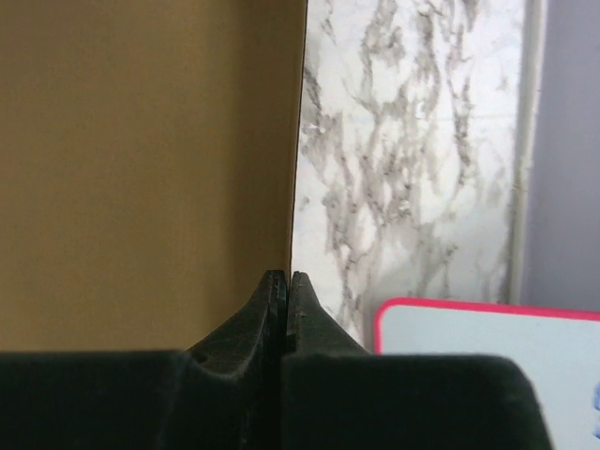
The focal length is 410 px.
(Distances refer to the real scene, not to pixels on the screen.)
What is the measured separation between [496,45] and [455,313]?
0.258 meters

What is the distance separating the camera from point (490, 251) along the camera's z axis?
0.438m

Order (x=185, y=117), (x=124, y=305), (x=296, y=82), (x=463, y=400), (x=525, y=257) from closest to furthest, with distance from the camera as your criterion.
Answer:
(x=463, y=400)
(x=296, y=82)
(x=185, y=117)
(x=124, y=305)
(x=525, y=257)

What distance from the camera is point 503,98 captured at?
1.323ft

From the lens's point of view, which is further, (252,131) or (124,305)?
(124,305)

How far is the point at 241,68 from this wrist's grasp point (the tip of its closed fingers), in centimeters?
9.8

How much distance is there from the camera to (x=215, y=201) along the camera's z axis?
198 millimetres

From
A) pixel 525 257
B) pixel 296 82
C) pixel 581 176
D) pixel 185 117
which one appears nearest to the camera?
pixel 296 82

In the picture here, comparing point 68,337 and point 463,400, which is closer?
point 463,400

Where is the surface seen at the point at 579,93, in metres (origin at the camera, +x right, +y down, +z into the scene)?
(0.277, -0.130, 0.395)

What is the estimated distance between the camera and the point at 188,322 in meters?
0.214

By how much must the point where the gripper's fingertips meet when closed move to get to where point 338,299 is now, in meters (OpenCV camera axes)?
(0.038, 0.047, 0.215)

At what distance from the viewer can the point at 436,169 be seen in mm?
383

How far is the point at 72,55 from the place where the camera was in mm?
205

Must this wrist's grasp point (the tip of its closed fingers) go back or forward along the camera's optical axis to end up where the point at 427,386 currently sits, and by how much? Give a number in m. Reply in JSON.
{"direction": "back", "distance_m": 0.118}

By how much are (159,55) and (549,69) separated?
0.404 meters

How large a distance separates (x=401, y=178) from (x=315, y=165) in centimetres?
8.9

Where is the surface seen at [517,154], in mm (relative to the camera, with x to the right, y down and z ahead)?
(231, -75, 428)

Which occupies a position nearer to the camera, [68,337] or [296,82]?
[296,82]

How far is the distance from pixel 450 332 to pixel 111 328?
25.6cm

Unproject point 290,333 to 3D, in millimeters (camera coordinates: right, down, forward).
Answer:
(-2, 23, 87)

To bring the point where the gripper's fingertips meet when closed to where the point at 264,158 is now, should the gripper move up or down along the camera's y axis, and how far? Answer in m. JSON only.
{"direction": "up", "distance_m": 0.049}

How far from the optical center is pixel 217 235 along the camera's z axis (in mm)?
201

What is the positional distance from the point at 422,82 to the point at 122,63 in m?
0.255

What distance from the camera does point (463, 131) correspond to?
0.388m

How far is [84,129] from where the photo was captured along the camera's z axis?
8.32 inches

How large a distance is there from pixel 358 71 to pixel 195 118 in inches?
7.12
